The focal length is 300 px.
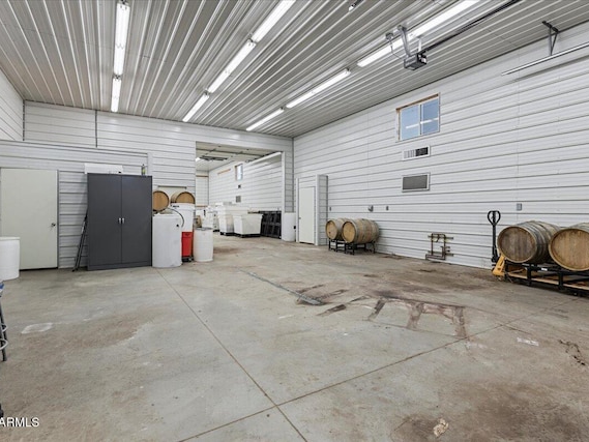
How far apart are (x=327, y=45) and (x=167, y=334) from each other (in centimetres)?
581

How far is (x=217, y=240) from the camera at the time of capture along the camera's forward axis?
41.6 ft

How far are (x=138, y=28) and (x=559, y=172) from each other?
26.7 feet

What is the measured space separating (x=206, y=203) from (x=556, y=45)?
20306mm

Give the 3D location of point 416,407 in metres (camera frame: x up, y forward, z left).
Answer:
(-1.20, 1.97, -0.78)

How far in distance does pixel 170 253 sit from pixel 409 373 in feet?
18.0

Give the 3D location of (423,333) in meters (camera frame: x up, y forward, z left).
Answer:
(-1.16, 3.15, -1.32)

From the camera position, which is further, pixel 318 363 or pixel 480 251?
pixel 480 251

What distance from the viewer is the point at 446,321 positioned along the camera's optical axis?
3.52 meters

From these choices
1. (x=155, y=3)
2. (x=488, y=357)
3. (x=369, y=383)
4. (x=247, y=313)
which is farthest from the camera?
(x=155, y=3)

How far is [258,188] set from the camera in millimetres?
15754

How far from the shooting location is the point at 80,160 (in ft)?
20.8

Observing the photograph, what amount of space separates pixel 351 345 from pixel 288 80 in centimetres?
668

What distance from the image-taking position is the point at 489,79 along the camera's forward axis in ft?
22.2

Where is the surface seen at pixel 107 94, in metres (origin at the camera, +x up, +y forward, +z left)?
(3.54, 8.10, 5.27)

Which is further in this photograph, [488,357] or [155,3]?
[155,3]

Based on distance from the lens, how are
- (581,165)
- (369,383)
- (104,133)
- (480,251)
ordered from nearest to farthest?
(369,383), (581,165), (480,251), (104,133)

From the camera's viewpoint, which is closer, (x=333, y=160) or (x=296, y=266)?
(x=296, y=266)

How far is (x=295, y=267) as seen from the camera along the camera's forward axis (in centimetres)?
674

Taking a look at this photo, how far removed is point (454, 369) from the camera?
2468 mm

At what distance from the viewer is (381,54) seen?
20.7ft

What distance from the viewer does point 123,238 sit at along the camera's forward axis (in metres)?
6.14

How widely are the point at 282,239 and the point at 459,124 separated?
7.77 meters
